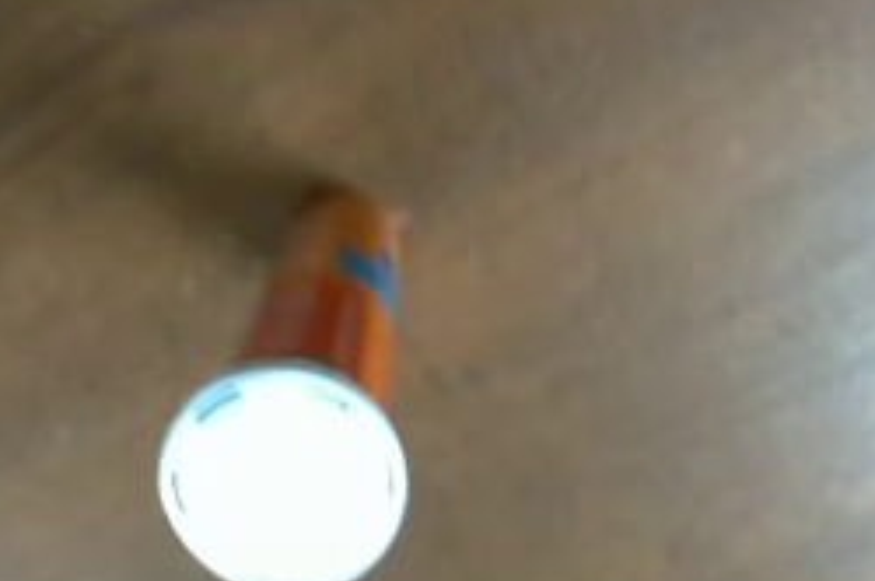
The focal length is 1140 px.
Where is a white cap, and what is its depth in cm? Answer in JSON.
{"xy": [281, 449], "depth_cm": 16.0}
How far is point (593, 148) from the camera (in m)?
0.271
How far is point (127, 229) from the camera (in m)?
0.285
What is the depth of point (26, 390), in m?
0.304
